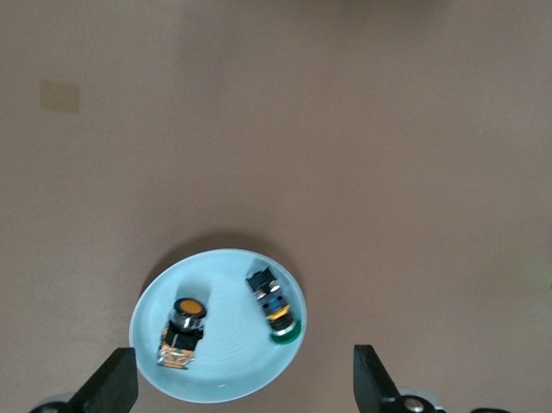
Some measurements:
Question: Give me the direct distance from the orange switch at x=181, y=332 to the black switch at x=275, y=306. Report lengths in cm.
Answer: 9.9

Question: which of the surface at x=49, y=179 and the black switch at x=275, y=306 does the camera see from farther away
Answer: black switch at x=275, y=306

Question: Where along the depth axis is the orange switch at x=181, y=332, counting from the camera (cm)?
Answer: 36.9

